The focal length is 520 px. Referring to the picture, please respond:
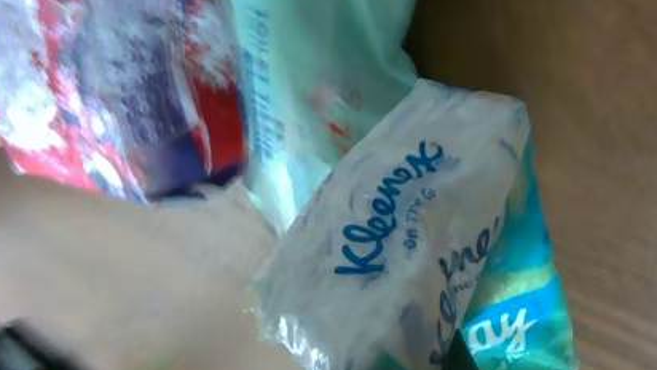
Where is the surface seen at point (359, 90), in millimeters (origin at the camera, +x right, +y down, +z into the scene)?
(9, -26, 139)

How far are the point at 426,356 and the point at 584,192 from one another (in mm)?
96

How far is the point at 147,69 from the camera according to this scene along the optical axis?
168 millimetres

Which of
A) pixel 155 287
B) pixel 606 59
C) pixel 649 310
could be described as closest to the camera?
pixel 606 59

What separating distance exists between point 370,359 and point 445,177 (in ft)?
0.108

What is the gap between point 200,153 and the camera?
7.43 inches

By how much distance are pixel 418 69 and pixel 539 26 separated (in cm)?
4.1

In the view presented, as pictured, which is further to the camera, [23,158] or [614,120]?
[23,158]

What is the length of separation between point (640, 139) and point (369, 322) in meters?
0.100

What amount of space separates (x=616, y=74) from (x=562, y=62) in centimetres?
1.4

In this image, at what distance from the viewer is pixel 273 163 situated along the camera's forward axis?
6.03 inches

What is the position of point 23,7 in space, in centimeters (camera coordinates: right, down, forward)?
(-9.6, -5.6, 17.2)

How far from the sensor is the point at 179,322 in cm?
35.5

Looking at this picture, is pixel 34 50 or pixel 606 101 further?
pixel 34 50

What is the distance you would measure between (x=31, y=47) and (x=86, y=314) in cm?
33.5

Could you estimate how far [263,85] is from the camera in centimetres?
14.3

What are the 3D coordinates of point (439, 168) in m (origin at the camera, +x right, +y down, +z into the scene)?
(0.019, -0.003, 0.088)

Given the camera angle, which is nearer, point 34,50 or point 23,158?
point 34,50

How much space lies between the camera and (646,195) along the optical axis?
0.133 m

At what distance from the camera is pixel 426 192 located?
85 millimetres

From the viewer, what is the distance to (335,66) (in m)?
0.136

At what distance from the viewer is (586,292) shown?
0.515 feet

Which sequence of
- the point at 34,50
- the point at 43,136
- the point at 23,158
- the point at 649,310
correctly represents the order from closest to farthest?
the point at 649,310
the point at 34,50
the point at 43,136
the point at 23,158
